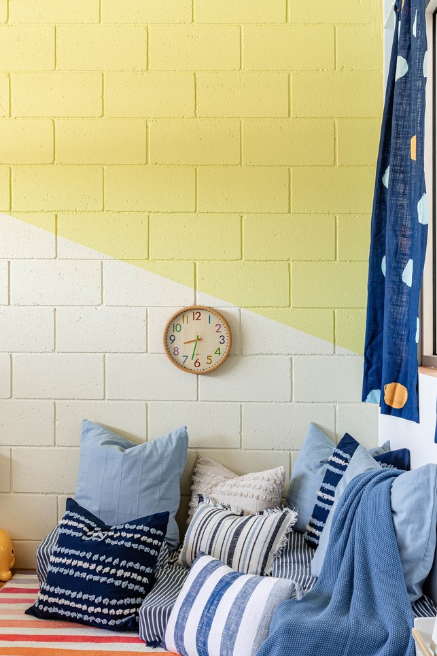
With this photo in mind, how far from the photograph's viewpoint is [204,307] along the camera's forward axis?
9.23 ft

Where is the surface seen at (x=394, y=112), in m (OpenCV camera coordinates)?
(0.60, -0.73, 2.34)

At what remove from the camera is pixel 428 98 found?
100 inches

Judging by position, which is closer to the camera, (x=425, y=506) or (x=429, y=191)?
(x=425, y=506)

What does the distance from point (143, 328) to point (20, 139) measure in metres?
0.95

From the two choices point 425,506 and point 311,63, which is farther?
point 311,63

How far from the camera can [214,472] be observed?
274cm

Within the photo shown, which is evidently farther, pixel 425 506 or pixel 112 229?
pixel 112 229

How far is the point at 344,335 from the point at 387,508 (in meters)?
0.98

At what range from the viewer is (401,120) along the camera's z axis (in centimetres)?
231

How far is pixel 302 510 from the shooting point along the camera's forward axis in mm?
2605

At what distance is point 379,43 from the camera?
9.31ft

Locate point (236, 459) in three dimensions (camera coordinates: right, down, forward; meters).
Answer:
(0.08, 0.55, 2.84)

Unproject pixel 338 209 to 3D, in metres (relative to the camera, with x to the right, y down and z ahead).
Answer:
(0.50, -0.49, 2.84)

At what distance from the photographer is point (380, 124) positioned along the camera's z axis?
283 centimetres

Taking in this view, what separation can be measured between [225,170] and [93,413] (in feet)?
3.80

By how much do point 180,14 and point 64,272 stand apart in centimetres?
117

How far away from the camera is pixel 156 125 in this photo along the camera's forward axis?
2839 mm

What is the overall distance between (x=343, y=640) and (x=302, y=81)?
2.13 meters

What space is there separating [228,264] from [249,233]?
0.51 feet

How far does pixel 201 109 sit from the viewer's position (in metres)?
2.84
